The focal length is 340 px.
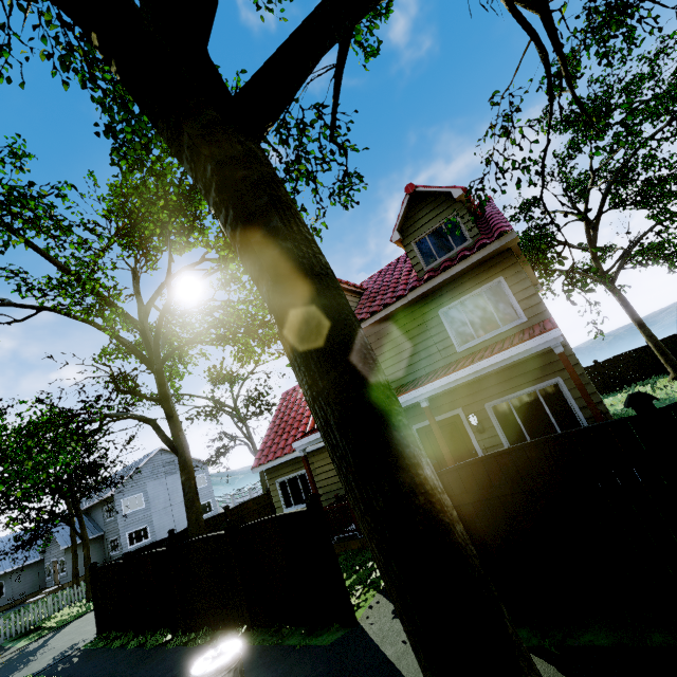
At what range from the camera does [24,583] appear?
3344 centimetres

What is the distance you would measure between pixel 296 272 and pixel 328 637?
6882mm

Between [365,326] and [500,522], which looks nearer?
[500,522]

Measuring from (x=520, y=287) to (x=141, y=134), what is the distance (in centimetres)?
935

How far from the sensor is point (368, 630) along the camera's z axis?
222 inches

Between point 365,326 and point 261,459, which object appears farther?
point 261,459

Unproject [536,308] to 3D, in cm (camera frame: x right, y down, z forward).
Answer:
(518, -79, 884)

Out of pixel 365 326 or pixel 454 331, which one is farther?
pixel 365 326

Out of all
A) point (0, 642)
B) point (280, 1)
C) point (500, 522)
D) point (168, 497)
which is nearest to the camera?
point (500, 522)

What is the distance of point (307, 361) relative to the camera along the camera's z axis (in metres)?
2.09

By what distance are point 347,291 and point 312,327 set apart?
11.2 m

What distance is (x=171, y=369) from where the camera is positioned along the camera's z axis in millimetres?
19016

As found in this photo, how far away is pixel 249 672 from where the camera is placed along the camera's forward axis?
19.1 ft

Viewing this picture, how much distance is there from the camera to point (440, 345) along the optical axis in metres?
10.3

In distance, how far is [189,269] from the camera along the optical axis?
1856cm

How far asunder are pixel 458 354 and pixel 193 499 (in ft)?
39.3

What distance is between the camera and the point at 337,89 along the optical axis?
5.22 m

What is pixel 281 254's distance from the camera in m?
1.99

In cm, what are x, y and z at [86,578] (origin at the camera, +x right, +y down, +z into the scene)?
(-1417, 1346, 1902)

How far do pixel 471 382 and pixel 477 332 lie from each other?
56.6 inches

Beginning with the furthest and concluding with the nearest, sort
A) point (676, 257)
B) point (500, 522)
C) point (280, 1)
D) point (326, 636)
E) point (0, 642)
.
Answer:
point (0, 642) → point (676, 257) → point (280, 1) → point (326, 636) → point (500, 522)

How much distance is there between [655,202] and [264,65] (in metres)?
21.4

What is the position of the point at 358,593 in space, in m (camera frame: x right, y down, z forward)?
(0.40, 5.26, 6.97)
